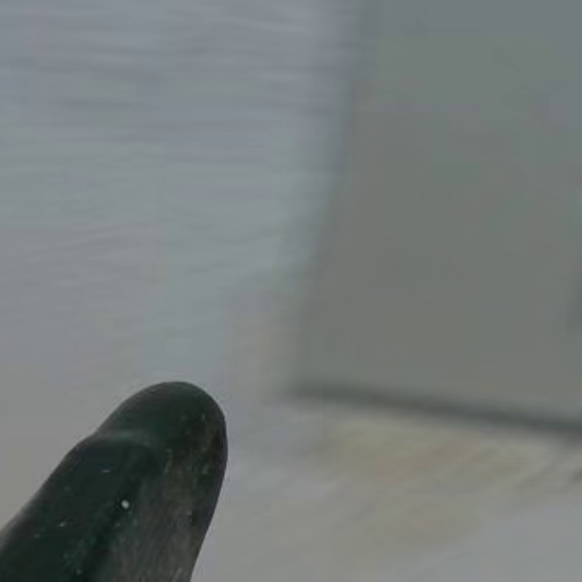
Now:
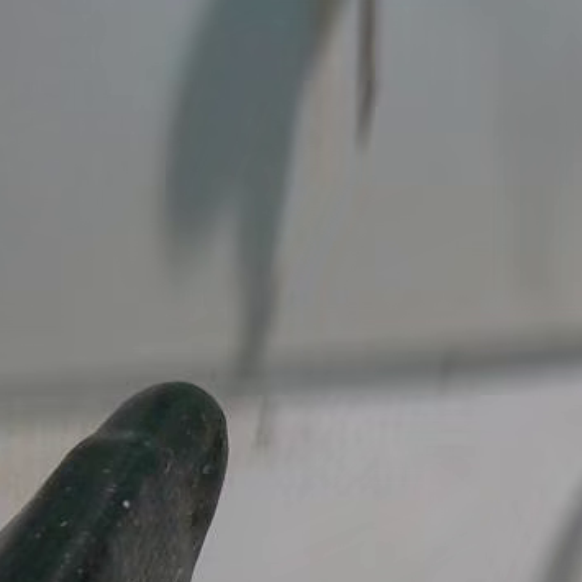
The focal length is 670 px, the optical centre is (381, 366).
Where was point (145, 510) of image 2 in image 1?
on the gripper
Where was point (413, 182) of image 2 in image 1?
out of view
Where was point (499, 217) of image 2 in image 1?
out of view
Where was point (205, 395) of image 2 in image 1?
on the gripper
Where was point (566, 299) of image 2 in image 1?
out of view
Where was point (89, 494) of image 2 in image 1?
on the gripper
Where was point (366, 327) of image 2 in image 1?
out of view
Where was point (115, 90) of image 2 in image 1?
out of view
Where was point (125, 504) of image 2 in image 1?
on the gripper
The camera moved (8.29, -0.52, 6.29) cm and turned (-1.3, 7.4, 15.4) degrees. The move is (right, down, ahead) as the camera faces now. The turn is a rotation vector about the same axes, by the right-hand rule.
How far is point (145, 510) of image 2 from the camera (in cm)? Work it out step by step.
Match in image 1: it moves with the camera, so can't triangulate
Estimated depth ≈ 6.9 cm
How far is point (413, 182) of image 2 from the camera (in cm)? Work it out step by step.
Match in image 1: out of view, so can't triangulate
Estimated depth ≈ 15.5 cm
